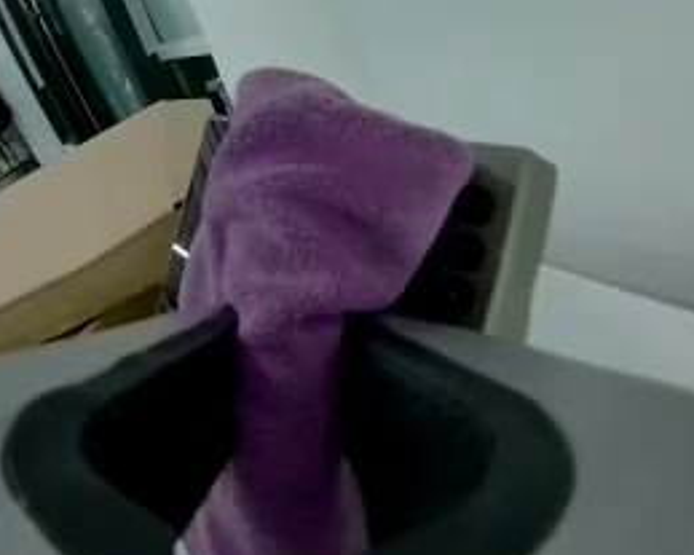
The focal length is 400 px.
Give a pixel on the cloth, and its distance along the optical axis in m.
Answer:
(301, 237), 0.100 m

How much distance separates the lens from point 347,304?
0.347ft

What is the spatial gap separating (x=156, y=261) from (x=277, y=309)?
0.623 feet

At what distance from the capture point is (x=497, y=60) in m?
0.16

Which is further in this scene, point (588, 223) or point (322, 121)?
point (588, 223)

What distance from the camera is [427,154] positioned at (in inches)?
4.03

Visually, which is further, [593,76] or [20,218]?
[20,218]

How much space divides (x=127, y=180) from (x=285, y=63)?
157 mm

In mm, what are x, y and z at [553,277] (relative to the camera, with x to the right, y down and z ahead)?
(100, 5, 199)

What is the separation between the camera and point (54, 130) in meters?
2.67

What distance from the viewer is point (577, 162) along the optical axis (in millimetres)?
175

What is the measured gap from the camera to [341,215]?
10.1 centimetres

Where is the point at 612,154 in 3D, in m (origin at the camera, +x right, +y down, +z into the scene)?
(0.118, -0.045, 0.162)

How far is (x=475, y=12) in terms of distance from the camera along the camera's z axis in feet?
0.47

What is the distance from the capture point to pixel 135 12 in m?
0.87

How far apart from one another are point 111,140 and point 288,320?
347 millimetres

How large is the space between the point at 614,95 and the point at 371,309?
0.431 feet

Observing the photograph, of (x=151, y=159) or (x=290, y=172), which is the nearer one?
(x=290, y=172)
